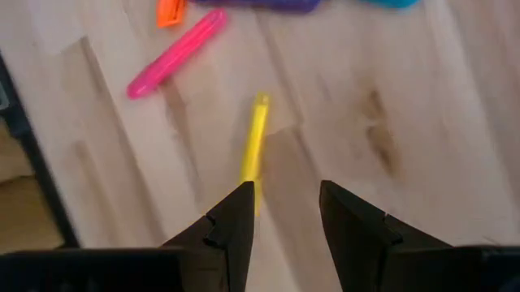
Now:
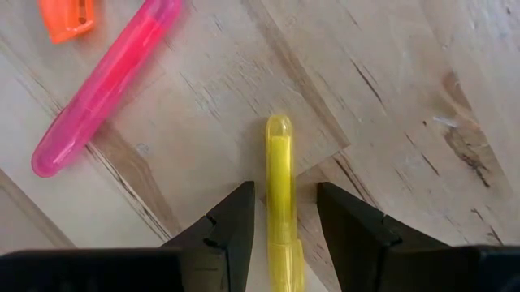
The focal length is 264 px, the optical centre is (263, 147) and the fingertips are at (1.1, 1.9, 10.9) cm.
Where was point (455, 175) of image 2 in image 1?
[371, 160]
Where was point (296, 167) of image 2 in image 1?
[267, 128]
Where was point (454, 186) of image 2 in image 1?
[370, 166]
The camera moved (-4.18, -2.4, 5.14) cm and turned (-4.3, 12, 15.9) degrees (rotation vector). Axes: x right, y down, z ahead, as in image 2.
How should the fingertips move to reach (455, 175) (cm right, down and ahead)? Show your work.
Match in image 1: (371, 160)
Lens distortion: small
With the camera's turn undone = (371, 160) rotated by (4.3, -12, -15.9) degrees = (308, 119)
Shift in x = 308 - 455 = -147 px
Pixels from centre = 308 - 263 = 45 px
Depth = (focal length * move right - pixels from centre * move ahead) / shift = (264 * (-4.18) - 45 * 5.14) / (-147) = (-1103.52 - 231.3) / (-147) = -1334.82 / (-147) = 9.1 cm
Right of the camera = (x - centre x) * depth / focal length = (455 - 263) * 9.1 / 264 = 6.6 cm
Down from the camera = (y - centre y) * depth / focal length = (175 - 147) * 9.1 / 264 = 1.0 cm
Offset = (right, down, depth) - fingertips = (6.6, 1.0, 9.1) - (1.1, 1.9, 10.9) = (5.5, -0.9, -1.8) cm
Is that point where the fingertips would close? no
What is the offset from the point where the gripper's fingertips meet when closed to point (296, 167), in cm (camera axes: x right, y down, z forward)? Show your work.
Match in image 1: (267, 128)
Lens distortion: small
With the camera's turn undone = (267, 128) rotated by (4.3, -12, -15.9) degrees = (203, 115)
Shift in x = 203 - 296 = -93 px
Pixels from centre = 203 - 263 = -60 px
Depth = (focal length * move right - pixels from centre * move ahead) / shift = (264 * (-4.18) - (-60) * 5.14) / (-93) = (-1103.52 - (-308.4)) / (-93) = -795.12 / (-93) = 8.5 cm
Right of the camera = (x - centre x) * depth / focal length = (296 - 263) * 8.5 / 264 = 1.1 cm
Down from the camera = (y - centre y) * depth / focal length = (167 - 147) * 8.5 / 264 = 0.6 cm
Offset = (right, down, depth) - fingertips = (1.1, 0.6, 8.5) - (1.1, 1.9, 10.9) = (0.0, -1.3, -2.4) cm
Is that point where the fingertips would close? no
